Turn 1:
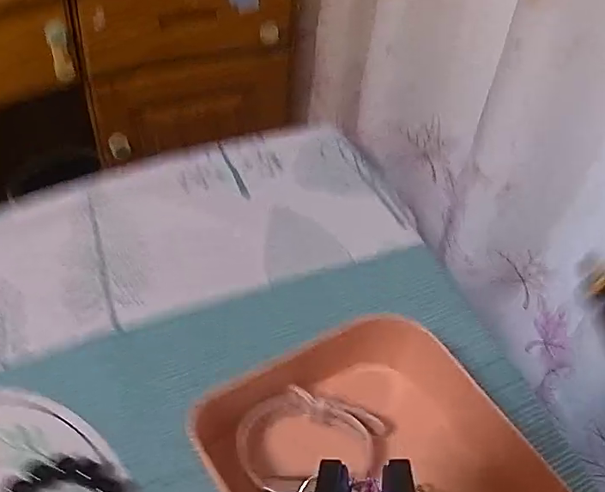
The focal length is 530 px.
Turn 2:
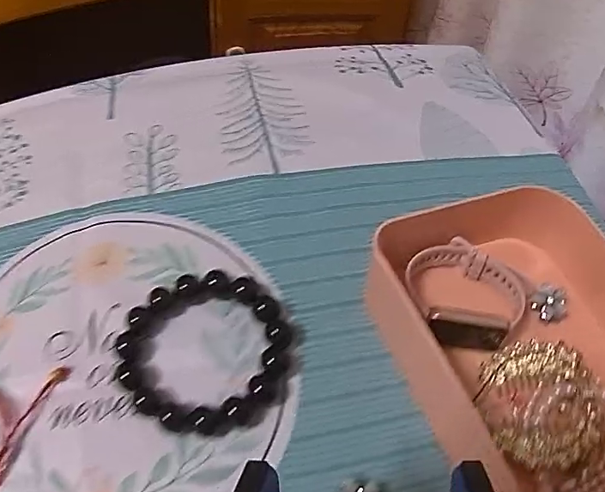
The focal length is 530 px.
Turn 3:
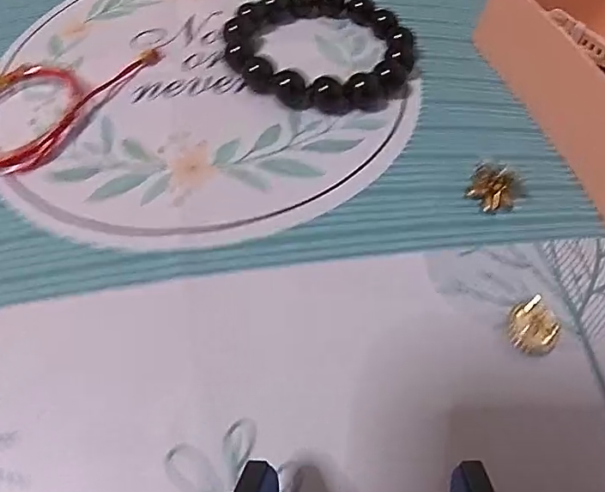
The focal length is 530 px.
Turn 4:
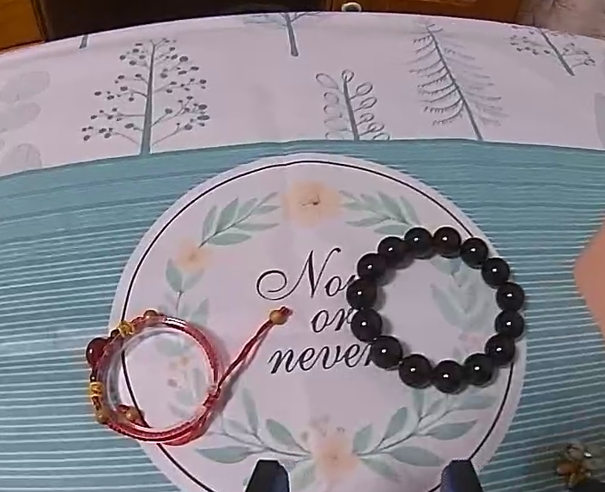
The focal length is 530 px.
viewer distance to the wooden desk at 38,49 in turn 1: 27.3 inches.
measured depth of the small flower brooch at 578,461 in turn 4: 8.2 inches.
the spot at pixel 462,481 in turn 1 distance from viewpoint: 9.7 inches.
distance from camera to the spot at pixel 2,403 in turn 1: 10.8 inches.
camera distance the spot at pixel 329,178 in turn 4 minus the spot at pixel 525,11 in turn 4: -21.0 inches.
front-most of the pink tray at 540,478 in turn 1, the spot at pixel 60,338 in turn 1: The pink tray at 540,478 in turn 1.
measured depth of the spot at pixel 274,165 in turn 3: 7.8 inches.
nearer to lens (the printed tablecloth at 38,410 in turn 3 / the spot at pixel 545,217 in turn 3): The printed tablecloth at 38,410 in turn 3.
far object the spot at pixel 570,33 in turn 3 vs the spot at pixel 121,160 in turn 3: The spot at pixel 570,33 in turn 3.
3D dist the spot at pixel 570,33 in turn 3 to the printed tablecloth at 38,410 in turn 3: 12.6 inches.
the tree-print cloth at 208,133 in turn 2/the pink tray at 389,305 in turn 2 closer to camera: The pink tray.
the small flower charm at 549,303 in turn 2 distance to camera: 10.5 inches.
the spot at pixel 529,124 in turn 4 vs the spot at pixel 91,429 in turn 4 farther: The spot at pixel 529,124 in turn 4.
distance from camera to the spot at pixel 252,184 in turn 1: 16.2 inches.
